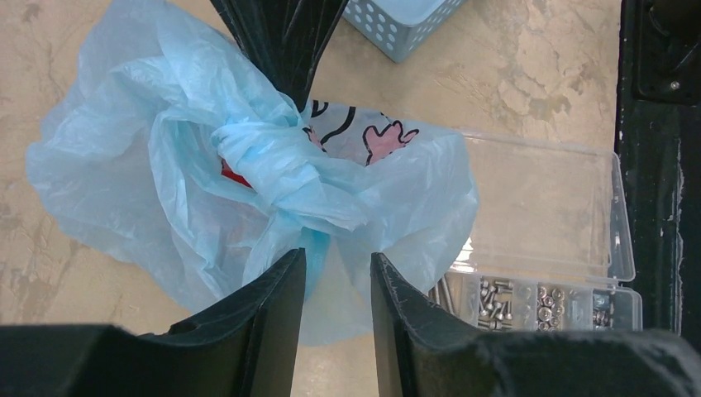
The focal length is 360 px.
How far is the surface at (x=531, y=357) from me, looking through this camera, in inches?

The z-distance from the camera to the surface at (x=531, y=357) is 1.3 in.

How much is the distance from the surface at (x=619, y=255) to the surface at (x=102, y=237), in inches?

The direct distance between the surface at (x=619, y=255) and the surface at (x=102, y=237) works out to 18.2 in.

Camera-to-surface at (x=102, y=237) range, in inches?

In this image, the depth of the surface at (x=102, y=237) is roughly 10.1 in.

Work out how far the surface at (x=380, y=209) is from the surface at (x=37, y=250). In inches, please.

Going straight from the surface at (x=380, y=209) to the surface at (x=37, y=250) covers 13.7 in.

Checking: how far is the surface at (x=37, y=250) from my camera right now, in inches?

From the viewpoint of this photo, the surface at (x=37, y=250) is 12.9 in away.

Of the surface at (x=380, y=209) and the surface at (x=499, y=45), which is a longer way from the camera?

Of the surface at (x=380, y=209) and the surface at (x=499, y=45), the one sitting further away is the surface at (x=499, y=45).

Quick one: depth of the surface at (x=276, y=47), in inches?

The image puts the surface at (x=276, y=47) at a depth of 6.0 in.

What's the range from the camera to the surface at (x=619, y=255), in inches?

The distance from the camera to the surface at (x=619, y=255) is 14.0 in.

